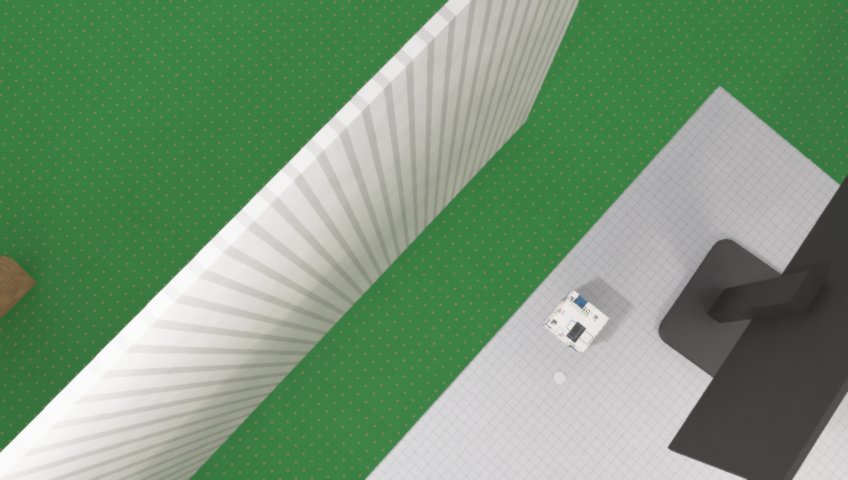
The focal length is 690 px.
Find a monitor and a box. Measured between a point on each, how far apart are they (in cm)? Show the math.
Monitor: at (771, 356), depth ≈ 93.3 cm
Box: at (576, 321), depth ≈ 113.6 cm
Difference in the image plane ≈ 22.0 cm
Depth difference = 113.6 - 93.3 = 20.3 cm
Total distance = √(difference in the image plane² + depth difference²) = √(22.0² + 20.3²) = 29.9 cm
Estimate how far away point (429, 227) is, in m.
2.085
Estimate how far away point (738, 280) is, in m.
1.204
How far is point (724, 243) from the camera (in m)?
1.215
